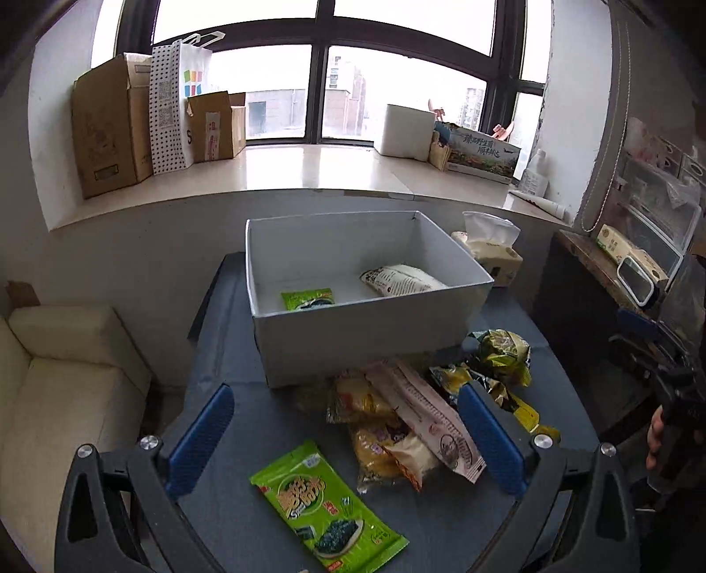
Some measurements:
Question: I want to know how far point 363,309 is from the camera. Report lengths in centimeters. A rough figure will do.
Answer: about 26 centimeters

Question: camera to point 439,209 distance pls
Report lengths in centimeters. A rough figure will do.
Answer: about 52 centimeters

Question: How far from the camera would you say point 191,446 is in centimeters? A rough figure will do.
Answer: about 7 centimeters

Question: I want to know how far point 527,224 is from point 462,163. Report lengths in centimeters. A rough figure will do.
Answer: about 31 centimeters

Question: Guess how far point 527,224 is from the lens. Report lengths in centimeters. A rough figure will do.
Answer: about 56 centimeters

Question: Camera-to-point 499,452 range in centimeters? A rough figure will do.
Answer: about 7 centimeters

